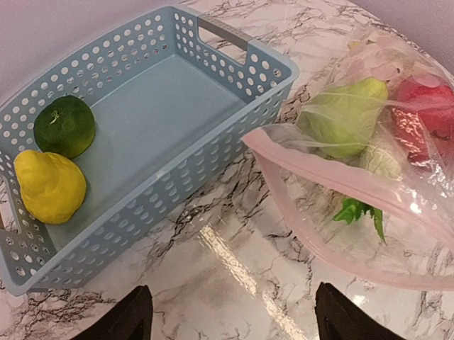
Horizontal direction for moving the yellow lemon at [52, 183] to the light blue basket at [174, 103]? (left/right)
right
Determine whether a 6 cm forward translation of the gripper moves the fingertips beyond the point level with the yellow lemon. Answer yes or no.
no
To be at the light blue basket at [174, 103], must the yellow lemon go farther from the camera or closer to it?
farther
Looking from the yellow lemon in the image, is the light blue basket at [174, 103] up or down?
up
